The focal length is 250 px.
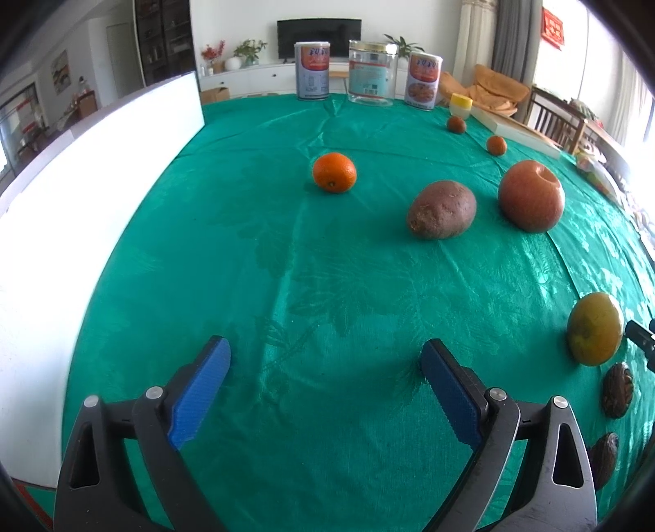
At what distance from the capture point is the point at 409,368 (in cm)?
11.1

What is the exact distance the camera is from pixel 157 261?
0.152 metres

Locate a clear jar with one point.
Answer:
(371, 73)

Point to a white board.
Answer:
(82,197)

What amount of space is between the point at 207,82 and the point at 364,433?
321.1 centimetres

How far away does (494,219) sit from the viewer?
0.604ft

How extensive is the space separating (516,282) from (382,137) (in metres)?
0.230

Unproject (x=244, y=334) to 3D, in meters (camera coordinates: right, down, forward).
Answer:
(-0.040, 0.032, 0.122)

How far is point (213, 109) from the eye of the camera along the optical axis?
399 mm

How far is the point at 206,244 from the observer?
0.161 meters

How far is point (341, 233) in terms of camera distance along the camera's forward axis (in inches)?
6.57

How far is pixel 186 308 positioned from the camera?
0.130m

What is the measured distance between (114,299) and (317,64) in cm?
46.3

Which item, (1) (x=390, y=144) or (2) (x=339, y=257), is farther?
(1) (x=390, y=144)

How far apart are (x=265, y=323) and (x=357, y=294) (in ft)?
0.168

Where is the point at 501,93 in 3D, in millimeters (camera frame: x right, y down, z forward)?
(1588, -1596, 1409)

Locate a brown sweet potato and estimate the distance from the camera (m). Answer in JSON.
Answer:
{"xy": [442, 210], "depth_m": 0.137}

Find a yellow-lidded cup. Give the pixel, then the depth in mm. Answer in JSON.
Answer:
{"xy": [461, 105], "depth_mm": 373}

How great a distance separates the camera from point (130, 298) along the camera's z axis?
0.436ft

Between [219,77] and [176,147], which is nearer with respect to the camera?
[176,147]

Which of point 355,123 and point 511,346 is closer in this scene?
point 511,346

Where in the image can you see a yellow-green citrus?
(595,334)

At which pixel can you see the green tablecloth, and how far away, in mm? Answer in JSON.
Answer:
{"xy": [311, 262], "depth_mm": 151}
